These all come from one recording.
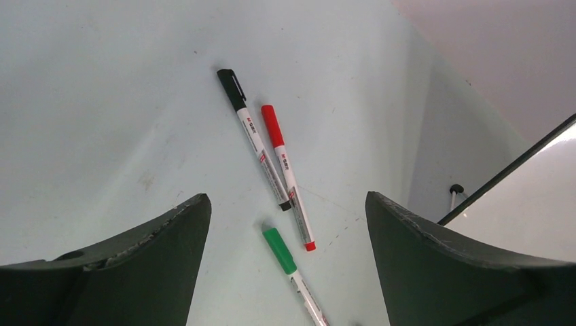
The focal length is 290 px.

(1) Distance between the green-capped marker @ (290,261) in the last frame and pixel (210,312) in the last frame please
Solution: 7.2 cm
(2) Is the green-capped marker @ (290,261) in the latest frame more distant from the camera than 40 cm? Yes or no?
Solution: no
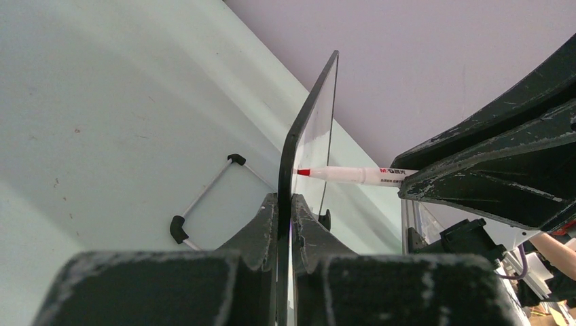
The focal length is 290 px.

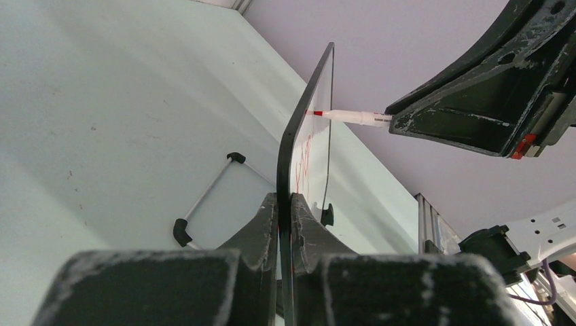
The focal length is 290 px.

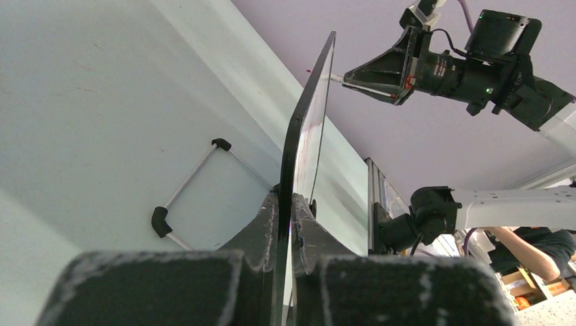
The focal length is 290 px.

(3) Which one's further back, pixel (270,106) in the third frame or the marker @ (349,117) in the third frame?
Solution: pixel (270,106) in the third frame
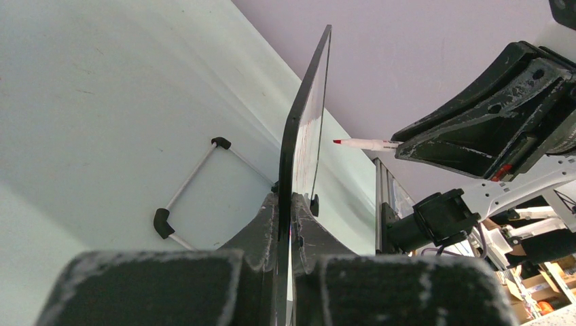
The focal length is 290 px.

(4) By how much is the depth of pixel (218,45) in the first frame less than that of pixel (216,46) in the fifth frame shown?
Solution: 22.7 cm
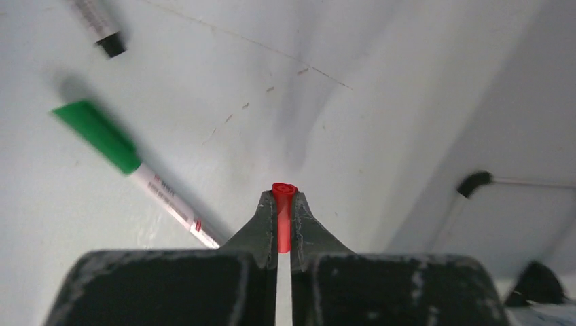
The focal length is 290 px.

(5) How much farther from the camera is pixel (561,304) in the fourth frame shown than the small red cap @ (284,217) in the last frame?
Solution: 180.9 cm
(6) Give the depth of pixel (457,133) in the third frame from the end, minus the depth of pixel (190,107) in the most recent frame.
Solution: 60.1 cm
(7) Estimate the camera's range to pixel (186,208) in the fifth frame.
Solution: 27.3 cm
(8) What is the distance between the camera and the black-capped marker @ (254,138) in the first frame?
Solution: 26.4 cm
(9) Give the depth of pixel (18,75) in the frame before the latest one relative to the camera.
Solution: 23.0 cm
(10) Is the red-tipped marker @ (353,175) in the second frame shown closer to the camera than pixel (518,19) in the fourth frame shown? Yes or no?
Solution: yes
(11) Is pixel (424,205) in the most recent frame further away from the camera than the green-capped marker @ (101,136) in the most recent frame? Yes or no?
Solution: yes
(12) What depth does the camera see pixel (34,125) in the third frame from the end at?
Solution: 21.6 cm
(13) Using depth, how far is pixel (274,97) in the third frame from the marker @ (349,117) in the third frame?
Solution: 40.2 cm
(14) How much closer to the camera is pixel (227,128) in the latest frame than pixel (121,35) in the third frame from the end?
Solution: 18.2 cm
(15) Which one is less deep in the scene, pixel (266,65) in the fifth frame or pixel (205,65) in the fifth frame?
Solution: pixel (205,65) in the fifth frame
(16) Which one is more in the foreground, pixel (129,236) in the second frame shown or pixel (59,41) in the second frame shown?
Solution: pixel (129,236) in the second frame shown
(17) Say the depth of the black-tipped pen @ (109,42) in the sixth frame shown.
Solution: 12.1 cm
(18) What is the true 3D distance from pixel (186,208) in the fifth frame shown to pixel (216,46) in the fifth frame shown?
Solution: 34.2 cm
